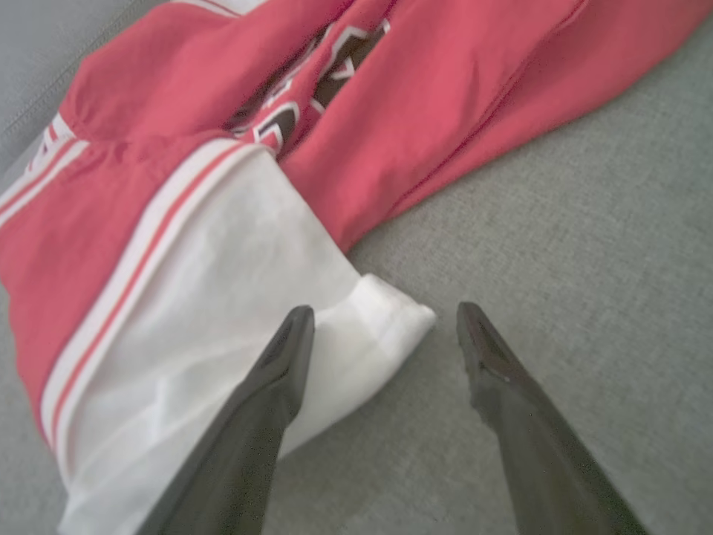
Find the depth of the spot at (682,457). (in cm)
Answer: about 9.0 cm
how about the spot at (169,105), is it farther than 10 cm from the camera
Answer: yes
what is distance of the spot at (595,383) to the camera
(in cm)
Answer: about 10.0 cm
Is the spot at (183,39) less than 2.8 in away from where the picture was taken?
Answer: no
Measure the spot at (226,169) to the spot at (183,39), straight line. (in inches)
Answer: about 4.1 in
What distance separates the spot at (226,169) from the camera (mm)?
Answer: about 113 mm
